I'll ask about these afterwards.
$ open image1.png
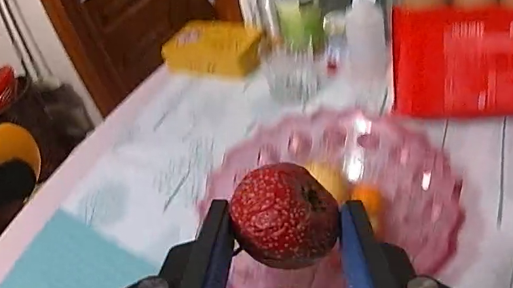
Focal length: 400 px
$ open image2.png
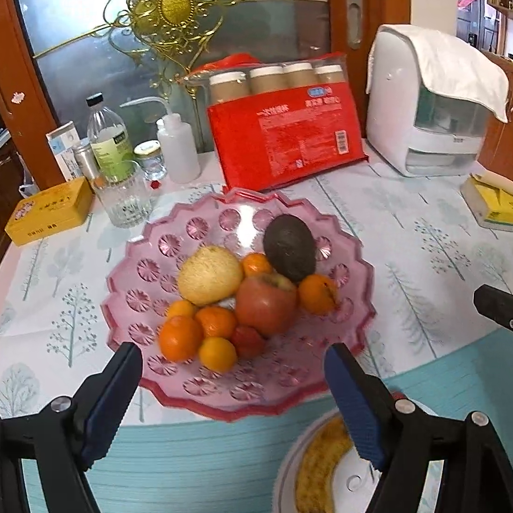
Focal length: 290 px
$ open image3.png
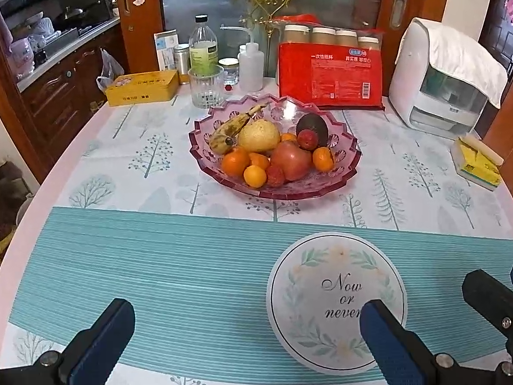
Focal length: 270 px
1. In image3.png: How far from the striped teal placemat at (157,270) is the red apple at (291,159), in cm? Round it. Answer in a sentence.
The Euclidean distance from the red apple at (291,159) to the striped teal placemat at (157,270) measures 26 cm.
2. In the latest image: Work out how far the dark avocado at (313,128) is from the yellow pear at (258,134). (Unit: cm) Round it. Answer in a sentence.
In the real scene, the dark avocado at (313,128) and the yellow pear at (258,134) are separated by 9 cm, point to point.
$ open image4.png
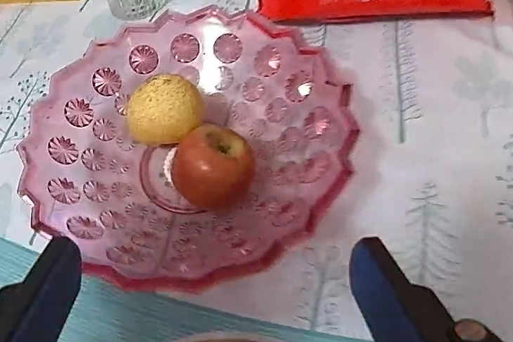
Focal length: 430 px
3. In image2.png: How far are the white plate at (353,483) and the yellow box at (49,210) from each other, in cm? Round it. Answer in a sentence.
Measured in 3D, the distance from the white plate at (353,483) to the yellow box at (49,210) is 60 cm.
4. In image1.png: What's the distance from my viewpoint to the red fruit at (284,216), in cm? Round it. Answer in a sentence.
From where the picture was taken, the red fruit at (284,216) is about 10 cm away.
